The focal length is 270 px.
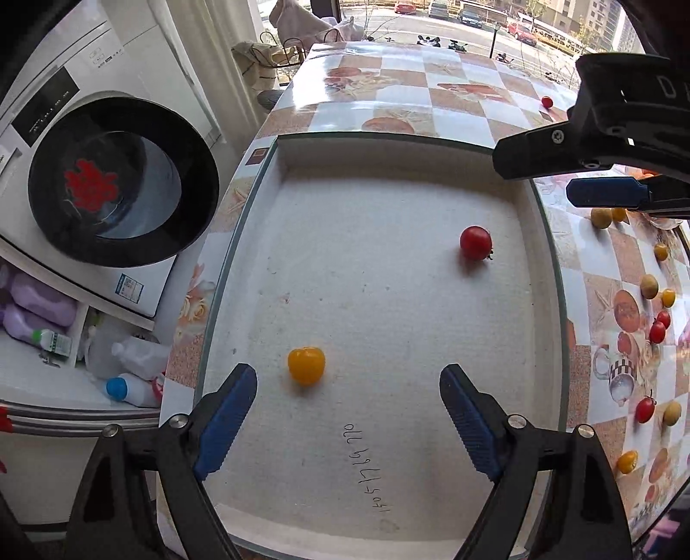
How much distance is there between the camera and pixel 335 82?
277 mm

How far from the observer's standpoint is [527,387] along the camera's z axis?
13.8 cm

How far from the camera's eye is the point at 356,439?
138mm

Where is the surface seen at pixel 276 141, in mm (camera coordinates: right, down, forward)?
(-58, -125, 186)

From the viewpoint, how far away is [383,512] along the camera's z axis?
0.120 meters

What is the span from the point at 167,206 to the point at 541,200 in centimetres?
68.0

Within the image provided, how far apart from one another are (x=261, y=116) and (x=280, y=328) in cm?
103.3

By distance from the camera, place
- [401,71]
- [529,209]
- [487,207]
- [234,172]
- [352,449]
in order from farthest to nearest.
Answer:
[234,172] → [401,71] → [487,207] → [529,209] → [352,449]

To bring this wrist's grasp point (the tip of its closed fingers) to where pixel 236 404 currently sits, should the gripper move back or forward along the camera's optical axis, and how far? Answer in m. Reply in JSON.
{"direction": "back", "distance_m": 0.041}

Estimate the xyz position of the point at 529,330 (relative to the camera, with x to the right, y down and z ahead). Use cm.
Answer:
(12.4, 2.4, 15.0)

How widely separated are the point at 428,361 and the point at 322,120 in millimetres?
257

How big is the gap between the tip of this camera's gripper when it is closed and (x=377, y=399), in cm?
3.5

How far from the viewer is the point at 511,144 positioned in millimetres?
83

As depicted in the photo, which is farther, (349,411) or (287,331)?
(287,331)

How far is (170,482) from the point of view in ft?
0.139

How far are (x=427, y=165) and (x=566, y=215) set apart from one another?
0.475ft

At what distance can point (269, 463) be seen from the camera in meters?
0.137

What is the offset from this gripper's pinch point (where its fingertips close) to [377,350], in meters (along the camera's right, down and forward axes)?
(0.018, -0.001, 0.024)

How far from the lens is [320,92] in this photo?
0.877 ft

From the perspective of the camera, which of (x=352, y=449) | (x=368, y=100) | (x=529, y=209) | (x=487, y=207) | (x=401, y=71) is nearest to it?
(x=352, y=449)

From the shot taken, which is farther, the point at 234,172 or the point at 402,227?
the point at 234,172

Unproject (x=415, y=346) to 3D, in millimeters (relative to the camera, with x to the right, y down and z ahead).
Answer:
(40, 31, 154)

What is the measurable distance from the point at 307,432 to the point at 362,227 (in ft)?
0.463

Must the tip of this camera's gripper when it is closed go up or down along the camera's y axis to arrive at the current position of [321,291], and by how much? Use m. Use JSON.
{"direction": "up", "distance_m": 0.037}

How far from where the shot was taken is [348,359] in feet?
0.507

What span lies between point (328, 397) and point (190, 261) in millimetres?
912

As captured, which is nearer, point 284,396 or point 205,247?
point 284,396
